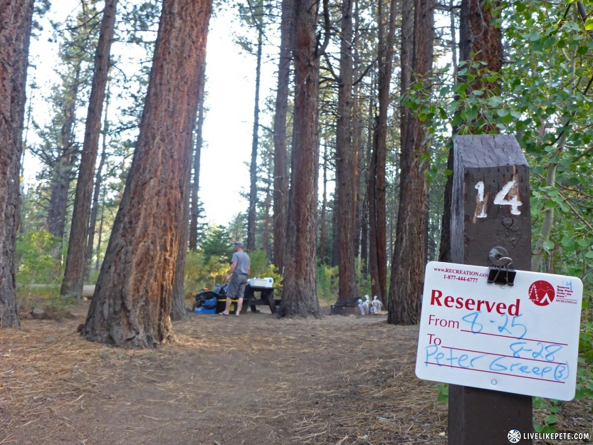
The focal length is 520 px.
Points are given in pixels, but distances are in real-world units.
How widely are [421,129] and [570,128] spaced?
698 cm

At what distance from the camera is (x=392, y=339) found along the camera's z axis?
7859 millimetres

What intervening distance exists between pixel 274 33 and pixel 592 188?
15475 mm

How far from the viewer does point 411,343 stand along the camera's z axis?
284 inches

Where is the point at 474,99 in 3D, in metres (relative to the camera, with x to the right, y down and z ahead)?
(0.98, -0.68, 2.85)

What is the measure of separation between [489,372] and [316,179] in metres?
10.2

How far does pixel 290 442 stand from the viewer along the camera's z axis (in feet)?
12.0

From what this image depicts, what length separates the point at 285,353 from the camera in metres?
7.25

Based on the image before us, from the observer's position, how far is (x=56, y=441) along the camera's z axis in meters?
3.59

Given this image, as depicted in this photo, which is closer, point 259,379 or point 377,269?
point 259,379

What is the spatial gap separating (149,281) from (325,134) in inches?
809

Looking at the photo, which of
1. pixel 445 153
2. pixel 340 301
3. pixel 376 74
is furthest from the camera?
pixel 376 74

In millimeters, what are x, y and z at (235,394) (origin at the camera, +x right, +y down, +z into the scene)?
(-599, 1689, 5086)

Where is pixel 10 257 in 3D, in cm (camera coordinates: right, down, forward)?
(-361, 45, 654)

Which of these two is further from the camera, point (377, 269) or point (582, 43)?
point (377, 269)

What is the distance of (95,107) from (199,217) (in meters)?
21.2

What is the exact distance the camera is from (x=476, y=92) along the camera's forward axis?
2.74 m

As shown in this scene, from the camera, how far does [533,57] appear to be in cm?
350

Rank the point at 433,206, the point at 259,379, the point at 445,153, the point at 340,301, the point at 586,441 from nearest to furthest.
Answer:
the point at 586,441 → the point at 445,153 → the point at 259,379 → the point at 340,301 → the point at 433,206

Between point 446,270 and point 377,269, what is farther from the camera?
point 377,269

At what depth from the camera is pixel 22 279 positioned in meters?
11.2

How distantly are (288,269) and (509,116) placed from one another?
896cm

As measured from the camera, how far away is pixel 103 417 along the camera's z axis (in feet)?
13.6
